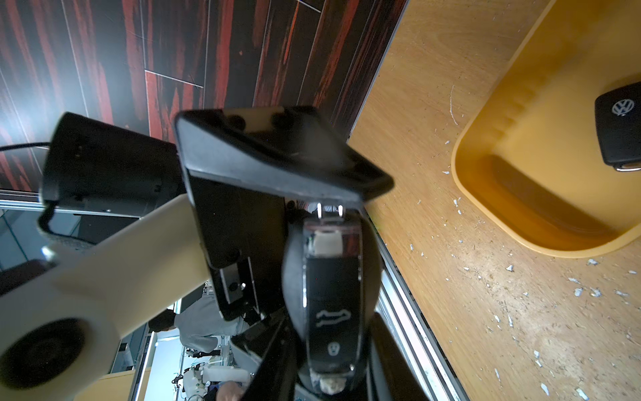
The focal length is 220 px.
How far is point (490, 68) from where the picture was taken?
31.2 cm

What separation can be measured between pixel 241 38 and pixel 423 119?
42.1cm

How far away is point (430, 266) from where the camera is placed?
0.367 m

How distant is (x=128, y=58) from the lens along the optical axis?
46.0cm

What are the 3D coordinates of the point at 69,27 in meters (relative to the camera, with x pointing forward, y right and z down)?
(0.413, -0.471, -0.293)

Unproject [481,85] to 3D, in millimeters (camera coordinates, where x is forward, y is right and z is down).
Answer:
(322, 227, -152)

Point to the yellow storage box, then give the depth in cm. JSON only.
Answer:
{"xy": [520, 193], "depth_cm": 26.5}

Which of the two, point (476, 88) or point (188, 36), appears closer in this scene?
point (476, 88)

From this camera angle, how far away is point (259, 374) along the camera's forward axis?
6.7 cm

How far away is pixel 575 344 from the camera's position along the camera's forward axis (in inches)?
8.56

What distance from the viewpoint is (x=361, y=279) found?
0.066 m

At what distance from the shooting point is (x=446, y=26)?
0.386 metres

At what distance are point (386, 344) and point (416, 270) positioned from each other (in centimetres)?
35.5

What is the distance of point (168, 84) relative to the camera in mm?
506

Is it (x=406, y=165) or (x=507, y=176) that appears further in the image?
(x=406, y=165)

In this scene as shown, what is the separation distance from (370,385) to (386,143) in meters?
0.472

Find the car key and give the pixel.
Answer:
[333, 277]

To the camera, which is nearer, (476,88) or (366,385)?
(366,385)

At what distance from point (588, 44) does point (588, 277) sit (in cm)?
21.6
